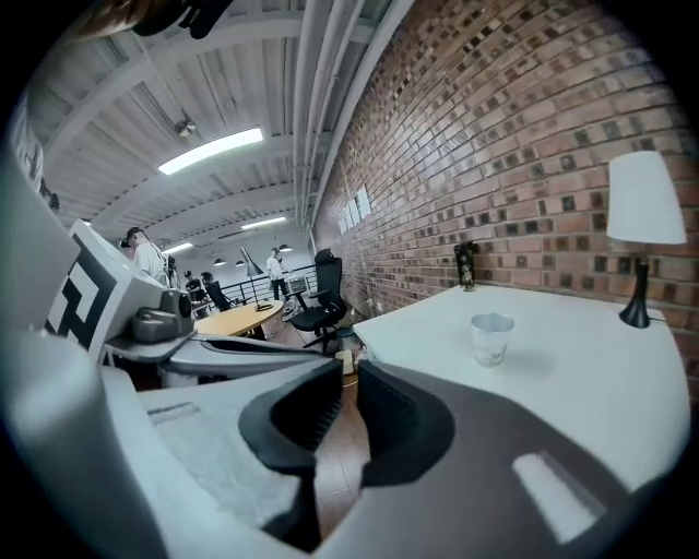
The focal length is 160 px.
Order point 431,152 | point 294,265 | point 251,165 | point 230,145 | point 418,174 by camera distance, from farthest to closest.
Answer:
point 294,265
point 251,165
point 230,145
point 418,174
point 431,152

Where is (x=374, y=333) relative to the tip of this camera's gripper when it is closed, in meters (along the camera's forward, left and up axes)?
(0.387, -0.079, -0.115)

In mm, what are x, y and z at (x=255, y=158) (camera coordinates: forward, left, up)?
(1851, 1364, 1721)

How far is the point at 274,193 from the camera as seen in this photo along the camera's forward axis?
3.465 metres

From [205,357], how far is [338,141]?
2485mm

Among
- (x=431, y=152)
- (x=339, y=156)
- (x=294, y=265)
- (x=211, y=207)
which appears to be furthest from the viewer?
(x=294, y=265)

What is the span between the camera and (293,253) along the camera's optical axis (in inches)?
182.14

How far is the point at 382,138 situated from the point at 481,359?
1.430m

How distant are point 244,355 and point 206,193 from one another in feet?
14.797

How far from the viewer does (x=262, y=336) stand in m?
1.304

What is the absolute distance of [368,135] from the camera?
1.155 m

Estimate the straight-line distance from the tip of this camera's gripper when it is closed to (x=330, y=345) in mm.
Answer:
1938

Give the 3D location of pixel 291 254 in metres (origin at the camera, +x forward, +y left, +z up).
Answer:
(4.613, 1.732, 0.707)

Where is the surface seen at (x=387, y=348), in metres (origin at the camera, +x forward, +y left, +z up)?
(0.399, -0.094, -0.179)

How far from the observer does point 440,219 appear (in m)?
0.798

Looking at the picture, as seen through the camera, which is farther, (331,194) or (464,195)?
(331,194)

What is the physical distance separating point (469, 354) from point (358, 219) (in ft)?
5.810

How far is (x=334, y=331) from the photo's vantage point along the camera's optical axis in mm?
1933

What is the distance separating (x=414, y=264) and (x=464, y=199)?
1.851ft

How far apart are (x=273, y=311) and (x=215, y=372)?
1.154 metres

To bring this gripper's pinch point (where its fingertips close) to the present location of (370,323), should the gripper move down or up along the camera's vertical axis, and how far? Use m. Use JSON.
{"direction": "down", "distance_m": 0.103}

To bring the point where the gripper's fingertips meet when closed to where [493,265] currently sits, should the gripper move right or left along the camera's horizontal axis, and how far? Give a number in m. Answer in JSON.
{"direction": "right", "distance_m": 0.617}

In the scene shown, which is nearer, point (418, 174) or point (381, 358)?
point (381, 358)

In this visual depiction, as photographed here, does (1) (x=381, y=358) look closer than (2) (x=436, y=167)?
Yes

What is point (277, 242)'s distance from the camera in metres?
4.512

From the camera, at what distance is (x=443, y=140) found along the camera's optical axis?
0.596m

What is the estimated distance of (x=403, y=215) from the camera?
3.562 ft
